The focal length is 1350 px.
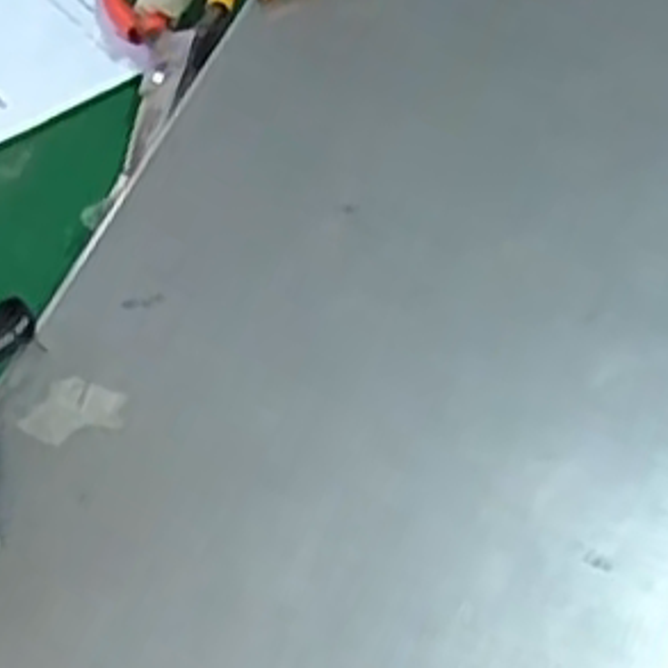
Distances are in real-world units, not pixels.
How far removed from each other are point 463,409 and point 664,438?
2.32 inches

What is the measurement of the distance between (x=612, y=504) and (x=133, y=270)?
16.9 centimetres

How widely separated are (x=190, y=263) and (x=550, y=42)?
0.17 m

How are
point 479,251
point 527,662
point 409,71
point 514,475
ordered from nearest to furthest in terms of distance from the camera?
1. point 527,662
2. point 514,475
3. point 479,251
4. point 409,71

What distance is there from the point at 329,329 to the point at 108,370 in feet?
0.24

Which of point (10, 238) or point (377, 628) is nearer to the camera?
point (377, 628)

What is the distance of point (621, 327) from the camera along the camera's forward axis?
0.44m

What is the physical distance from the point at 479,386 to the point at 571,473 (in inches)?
1.62

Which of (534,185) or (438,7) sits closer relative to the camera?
(534,185)

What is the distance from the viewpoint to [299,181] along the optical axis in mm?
471

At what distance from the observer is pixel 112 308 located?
0.44 metres

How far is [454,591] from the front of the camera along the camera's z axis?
0.38 m

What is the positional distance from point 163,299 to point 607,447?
0.482ft

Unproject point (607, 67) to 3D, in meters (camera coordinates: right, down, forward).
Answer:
(0.101, -0.099, 0.501)

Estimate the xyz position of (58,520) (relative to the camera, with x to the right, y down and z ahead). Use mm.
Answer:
(-80, 54, 389)

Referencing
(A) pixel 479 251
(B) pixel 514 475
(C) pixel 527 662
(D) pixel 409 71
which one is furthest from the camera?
(D) pixel 409 71

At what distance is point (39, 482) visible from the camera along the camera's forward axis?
1.308ft

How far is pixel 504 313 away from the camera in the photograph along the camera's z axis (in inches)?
17.36

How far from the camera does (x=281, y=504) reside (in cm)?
39.3

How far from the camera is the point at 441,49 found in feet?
1.66

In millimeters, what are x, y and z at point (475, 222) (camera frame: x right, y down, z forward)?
(48, -38, 459)

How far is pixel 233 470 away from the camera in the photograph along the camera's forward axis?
1.318ft

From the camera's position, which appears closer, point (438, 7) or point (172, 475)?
point (172, 475)
